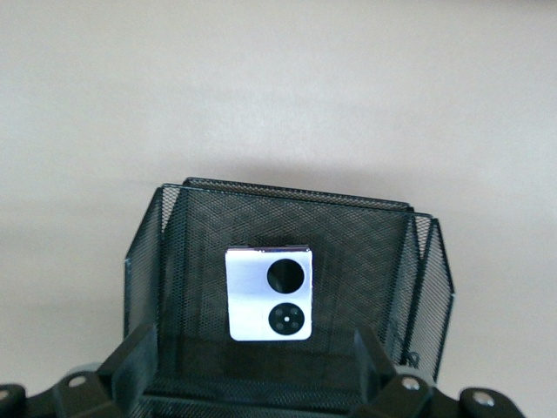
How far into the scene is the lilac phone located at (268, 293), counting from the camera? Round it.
Estimated at 29 centimeters.
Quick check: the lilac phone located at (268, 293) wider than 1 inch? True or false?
True
